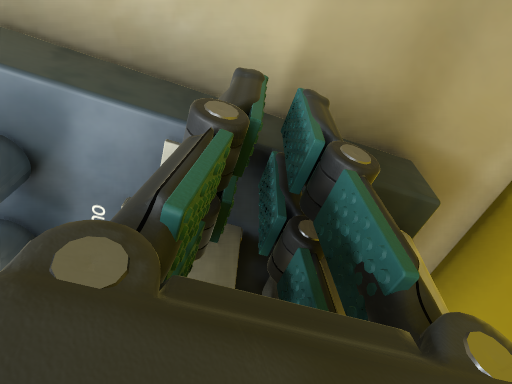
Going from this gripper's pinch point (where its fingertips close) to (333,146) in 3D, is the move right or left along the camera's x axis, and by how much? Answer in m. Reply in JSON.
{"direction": "right", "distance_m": 0.019}

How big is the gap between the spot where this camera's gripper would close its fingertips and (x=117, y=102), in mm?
73

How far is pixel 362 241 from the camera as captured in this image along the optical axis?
7.0 cm

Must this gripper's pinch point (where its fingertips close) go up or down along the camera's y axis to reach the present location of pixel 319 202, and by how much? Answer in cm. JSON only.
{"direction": "down", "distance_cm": 1.7}

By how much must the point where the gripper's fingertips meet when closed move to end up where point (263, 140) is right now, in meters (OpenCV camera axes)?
(0.001, -0.011, 0.034)

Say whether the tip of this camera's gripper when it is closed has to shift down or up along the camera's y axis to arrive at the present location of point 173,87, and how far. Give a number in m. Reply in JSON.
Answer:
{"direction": "up", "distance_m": 0.043}

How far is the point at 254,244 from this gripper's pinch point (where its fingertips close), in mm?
79

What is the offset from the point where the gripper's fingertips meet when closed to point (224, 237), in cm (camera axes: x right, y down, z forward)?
(-1.9, 3.9, 4.6)

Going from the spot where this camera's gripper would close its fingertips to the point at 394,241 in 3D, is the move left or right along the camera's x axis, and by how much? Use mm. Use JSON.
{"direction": "right", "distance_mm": 25}

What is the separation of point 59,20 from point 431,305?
0.216m

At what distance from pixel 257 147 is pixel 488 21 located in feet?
0.457

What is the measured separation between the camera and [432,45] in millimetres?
178

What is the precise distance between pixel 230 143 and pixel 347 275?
41 mm

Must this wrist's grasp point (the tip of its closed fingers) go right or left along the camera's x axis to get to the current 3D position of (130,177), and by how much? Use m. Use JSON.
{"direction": "left", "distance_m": 0.067}

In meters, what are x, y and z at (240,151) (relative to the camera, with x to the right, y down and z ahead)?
(-0.005, -0.012, 0.096)

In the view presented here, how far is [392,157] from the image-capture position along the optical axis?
20.0 cm

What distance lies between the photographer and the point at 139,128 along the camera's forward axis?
0.153m

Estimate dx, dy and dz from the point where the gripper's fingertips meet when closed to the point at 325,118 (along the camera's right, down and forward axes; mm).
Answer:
(20, -10, -21)

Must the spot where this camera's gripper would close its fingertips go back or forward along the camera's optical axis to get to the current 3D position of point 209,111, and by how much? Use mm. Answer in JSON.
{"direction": "back", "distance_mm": 47}

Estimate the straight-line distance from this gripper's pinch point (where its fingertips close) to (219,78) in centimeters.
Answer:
8.7
